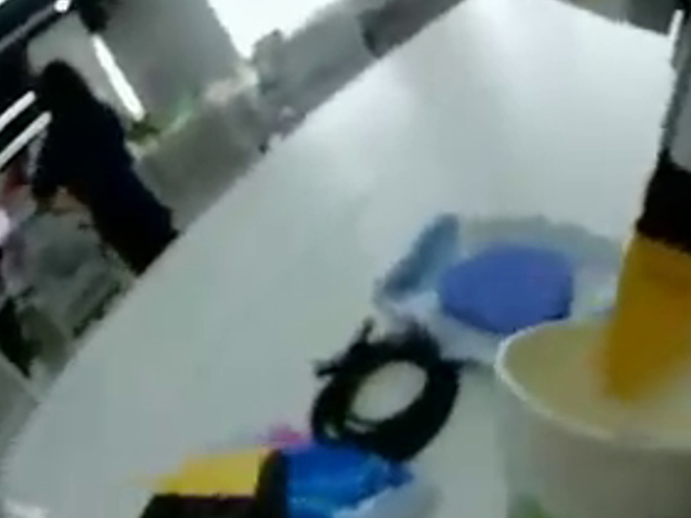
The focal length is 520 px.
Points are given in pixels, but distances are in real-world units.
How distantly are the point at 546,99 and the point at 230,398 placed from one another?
0.485 metres

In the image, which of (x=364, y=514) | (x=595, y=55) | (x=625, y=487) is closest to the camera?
(x=625, y=487)

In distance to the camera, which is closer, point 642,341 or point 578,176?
point 642,341

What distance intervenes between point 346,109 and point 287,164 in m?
0.193

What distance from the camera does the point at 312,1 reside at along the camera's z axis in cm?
339.3

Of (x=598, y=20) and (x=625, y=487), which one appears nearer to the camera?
(x=625, y=487)

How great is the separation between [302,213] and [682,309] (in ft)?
2.140

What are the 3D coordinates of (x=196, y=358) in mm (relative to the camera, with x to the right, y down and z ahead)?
(-180, 114, 591)

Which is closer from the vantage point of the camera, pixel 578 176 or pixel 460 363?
pixel 460 363

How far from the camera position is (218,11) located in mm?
4174

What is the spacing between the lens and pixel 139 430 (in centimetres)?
54.9

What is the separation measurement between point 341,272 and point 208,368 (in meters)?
0.184

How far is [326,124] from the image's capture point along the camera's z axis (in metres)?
1.096

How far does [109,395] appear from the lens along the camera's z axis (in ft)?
2.251

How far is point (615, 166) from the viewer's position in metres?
0.392

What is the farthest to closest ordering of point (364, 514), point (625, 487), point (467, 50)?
1. point (467, 50)
2. point (364, 514)
3. point (625, 487)

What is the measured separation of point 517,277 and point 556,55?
496mm

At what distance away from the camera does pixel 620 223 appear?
33.7 centimetres

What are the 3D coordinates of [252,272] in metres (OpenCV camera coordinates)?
(-0.122, 0.018, 0.677)

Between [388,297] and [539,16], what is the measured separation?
31.43 inches

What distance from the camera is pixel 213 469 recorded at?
10.6cm

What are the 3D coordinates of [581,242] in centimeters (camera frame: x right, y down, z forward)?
(16.0, -1.1, 33.1)

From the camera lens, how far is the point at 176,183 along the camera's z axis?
6.543 ft
